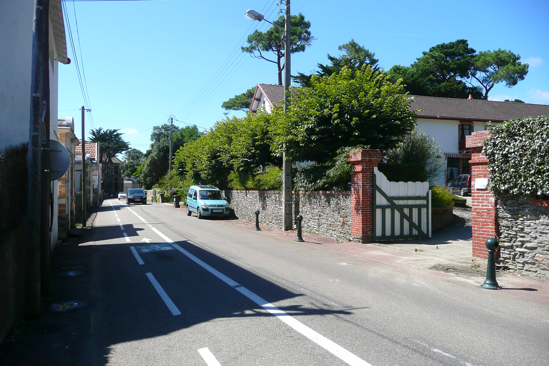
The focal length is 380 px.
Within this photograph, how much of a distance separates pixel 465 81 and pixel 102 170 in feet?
218

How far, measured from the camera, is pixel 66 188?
14.6 metres

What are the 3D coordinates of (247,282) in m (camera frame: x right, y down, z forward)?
(-0.52, 1.90, 7.20)

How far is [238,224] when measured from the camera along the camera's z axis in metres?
20.4

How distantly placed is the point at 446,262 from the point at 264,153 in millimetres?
13313

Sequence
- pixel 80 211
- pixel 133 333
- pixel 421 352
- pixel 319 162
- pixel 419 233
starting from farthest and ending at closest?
pixel 80 211
pixel 319 162
pixel 419 233
pixel 133 333
pixel 421 352

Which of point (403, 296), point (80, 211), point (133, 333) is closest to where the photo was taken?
point (133, 333)

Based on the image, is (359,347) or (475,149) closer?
(359,347)

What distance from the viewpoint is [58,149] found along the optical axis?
6.53m

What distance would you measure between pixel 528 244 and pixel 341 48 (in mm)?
43192

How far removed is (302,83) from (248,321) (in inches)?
1194

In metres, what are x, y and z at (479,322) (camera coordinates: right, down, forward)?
(2.74, 1.87, 5.05)

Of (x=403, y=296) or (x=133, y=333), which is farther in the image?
(x=403, y=296)

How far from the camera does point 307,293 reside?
6441 mm

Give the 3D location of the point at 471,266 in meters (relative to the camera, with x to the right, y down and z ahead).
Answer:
(4.52, 1.93, 8.68)

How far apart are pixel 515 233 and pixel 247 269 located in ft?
19.1

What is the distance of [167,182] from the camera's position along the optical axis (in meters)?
47.9

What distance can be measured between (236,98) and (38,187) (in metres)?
46.4

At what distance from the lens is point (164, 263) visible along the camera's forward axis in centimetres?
929

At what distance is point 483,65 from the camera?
51.3m

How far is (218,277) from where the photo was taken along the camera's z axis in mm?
7695

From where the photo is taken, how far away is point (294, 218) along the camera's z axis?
16812 mm

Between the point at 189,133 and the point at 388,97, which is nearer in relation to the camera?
the point at 388,97
